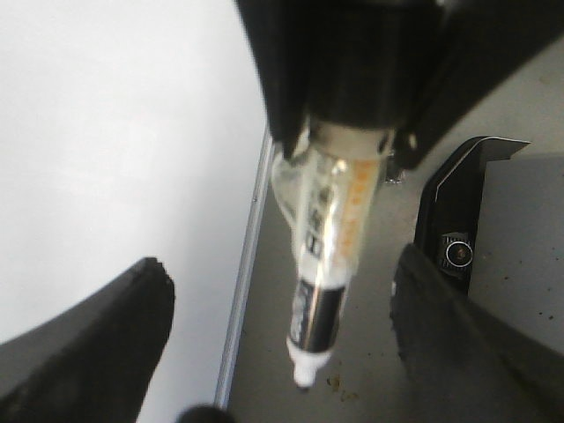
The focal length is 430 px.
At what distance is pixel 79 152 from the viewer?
28.9cm

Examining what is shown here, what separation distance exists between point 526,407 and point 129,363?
2.94 inches

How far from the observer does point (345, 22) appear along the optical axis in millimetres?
72

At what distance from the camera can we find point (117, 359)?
0.088 meters

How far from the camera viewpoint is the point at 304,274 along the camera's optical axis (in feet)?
0.390

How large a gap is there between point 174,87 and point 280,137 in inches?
10.58

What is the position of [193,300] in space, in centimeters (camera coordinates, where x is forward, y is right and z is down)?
(37.2, -7.7, 9.4)

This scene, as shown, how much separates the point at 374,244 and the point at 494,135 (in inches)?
15.48

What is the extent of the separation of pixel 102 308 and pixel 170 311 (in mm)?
33

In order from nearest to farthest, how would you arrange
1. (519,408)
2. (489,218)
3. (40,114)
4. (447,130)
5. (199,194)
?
(519,408) < (447,130) < (40,114) < (199,194) < (489,218)

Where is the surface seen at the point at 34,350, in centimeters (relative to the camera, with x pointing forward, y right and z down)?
(7.1, -4.1, 2.6)

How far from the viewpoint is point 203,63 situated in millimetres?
360

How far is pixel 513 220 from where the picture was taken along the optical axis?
2.393 ft

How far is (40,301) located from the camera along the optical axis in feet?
0.907

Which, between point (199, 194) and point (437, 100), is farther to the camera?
point (199, 194)

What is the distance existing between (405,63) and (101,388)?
81 mm

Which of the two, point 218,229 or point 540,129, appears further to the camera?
point 540,129

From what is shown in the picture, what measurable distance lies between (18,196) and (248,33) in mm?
242

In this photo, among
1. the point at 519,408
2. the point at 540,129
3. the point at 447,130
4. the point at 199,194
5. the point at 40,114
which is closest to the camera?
the point at 519,408

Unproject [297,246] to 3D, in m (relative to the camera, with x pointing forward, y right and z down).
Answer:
(0.116, 0.004, 0.015)

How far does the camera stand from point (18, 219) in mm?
263

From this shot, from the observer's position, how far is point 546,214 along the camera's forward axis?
2.125ft

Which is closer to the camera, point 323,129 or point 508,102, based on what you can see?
point 323,129
